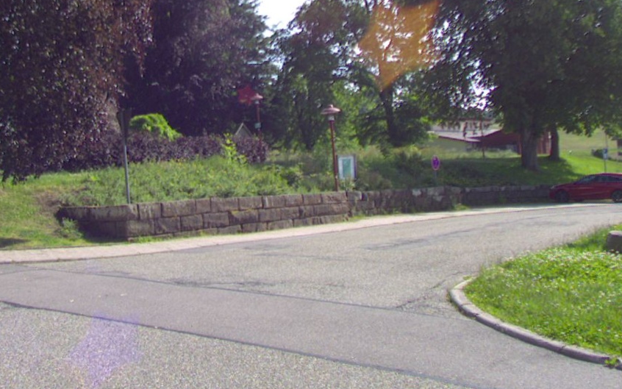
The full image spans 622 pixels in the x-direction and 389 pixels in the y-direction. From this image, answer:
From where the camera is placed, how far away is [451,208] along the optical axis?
32.1 m

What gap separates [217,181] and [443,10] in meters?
24.4

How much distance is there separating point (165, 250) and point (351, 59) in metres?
59.1

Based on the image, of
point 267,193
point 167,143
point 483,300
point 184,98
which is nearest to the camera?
point 483,300

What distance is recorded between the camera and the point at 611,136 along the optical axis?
49.3 meters

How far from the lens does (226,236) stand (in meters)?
17.3

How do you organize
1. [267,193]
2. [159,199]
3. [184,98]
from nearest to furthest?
[159,199] → [267,193] → [184,98]

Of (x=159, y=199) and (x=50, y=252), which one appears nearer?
(x=50, y=252)

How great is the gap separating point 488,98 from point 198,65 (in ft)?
84.0

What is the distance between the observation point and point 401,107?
73.1m

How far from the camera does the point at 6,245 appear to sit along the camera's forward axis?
12935mm

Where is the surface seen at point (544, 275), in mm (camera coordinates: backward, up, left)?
(-9141, -893, -2592)

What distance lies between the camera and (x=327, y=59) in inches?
2704

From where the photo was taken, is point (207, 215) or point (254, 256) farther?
point (207, 215)

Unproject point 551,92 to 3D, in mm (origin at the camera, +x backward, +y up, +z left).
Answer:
(-44109, 5546, -12951)

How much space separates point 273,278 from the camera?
9534 mm

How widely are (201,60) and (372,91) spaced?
23.7 metres

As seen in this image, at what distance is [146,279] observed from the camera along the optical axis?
31.5 feet

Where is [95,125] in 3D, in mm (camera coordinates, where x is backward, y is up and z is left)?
(-13639, 1288, 4114)

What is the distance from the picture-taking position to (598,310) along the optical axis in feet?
23.5

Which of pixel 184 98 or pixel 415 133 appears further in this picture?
pixel 415 133

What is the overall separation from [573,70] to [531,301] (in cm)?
3928

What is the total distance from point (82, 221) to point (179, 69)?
4665cm
